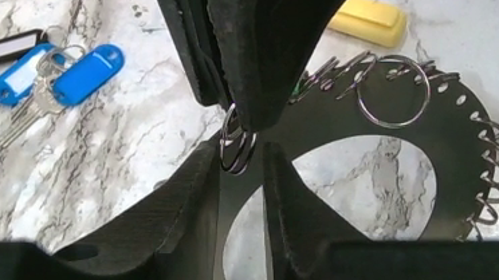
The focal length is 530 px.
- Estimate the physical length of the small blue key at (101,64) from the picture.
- 1.9 inches
